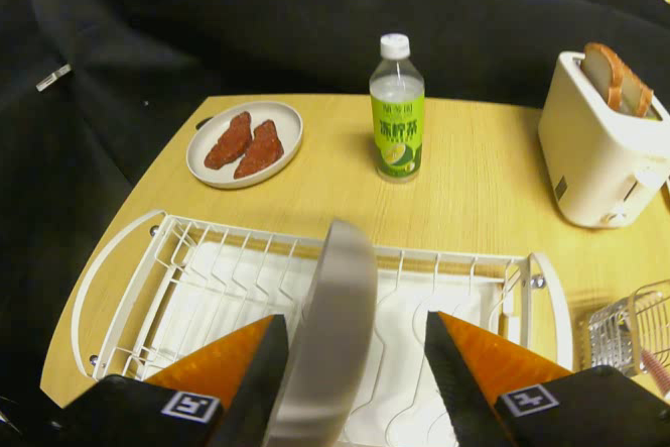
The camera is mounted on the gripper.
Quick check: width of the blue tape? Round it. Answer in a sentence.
This image doesn't seem to have a blue tape in it.
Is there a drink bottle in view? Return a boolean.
true
